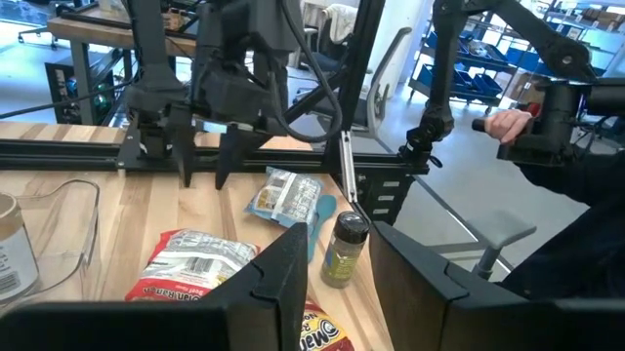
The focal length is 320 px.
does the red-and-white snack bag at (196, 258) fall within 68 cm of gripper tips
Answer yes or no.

yes

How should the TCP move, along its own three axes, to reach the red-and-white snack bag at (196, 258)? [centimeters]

15.3 cm left, 16.6 cm down, 22.8 cm forward

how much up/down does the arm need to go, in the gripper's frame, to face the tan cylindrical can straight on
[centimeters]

13.3 cm down

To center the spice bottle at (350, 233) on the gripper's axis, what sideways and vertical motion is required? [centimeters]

3.4 cm right, 14.6 cm down

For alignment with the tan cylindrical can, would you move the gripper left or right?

left

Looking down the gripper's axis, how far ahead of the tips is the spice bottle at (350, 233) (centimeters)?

25.5 cm

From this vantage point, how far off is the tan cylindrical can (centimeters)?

31.5 cm

